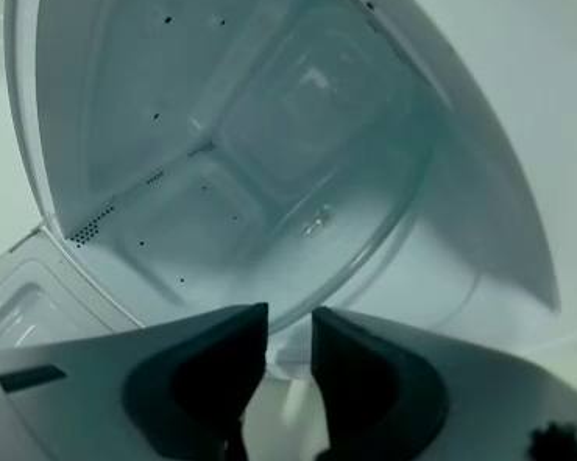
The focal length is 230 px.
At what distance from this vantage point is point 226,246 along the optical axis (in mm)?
317

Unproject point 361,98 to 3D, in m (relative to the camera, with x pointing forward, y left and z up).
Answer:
(0.234, -0.084, 0.148)

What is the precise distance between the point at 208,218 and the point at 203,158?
0.09m

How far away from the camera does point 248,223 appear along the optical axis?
353 millimetres

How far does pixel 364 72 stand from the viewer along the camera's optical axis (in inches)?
8.38

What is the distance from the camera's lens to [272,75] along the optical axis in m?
0.24

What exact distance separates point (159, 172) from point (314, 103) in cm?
20.9

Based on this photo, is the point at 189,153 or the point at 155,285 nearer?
the point at 155,285

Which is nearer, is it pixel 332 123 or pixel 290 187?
pixel 332 123

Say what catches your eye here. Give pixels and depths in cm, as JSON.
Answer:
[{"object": "plate", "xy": [254, 150], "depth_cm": 32.7}]

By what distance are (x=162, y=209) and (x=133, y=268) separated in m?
0.08

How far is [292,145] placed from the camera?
30.6cm

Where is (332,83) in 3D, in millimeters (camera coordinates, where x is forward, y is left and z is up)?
(232, -52, 166)

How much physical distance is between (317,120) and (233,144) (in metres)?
0.13

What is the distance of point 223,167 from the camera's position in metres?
0.34

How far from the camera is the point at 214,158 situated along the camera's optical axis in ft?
1.08

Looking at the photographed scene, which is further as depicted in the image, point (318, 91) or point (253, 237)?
point (253, 237)

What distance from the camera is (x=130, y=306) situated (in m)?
0.20
